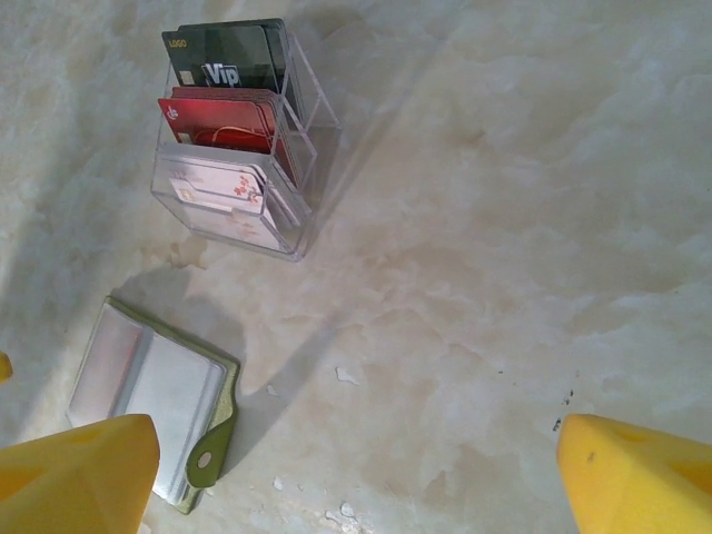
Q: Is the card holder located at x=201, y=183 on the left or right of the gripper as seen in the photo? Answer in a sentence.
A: Pretty sure it's left.
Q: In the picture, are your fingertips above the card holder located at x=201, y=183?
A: No.
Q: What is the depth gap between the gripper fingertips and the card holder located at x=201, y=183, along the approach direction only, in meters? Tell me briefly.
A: About 0.203 metres, forward only.
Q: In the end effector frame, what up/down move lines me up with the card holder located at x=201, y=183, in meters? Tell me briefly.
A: 0.003 metres up in the tool frame.
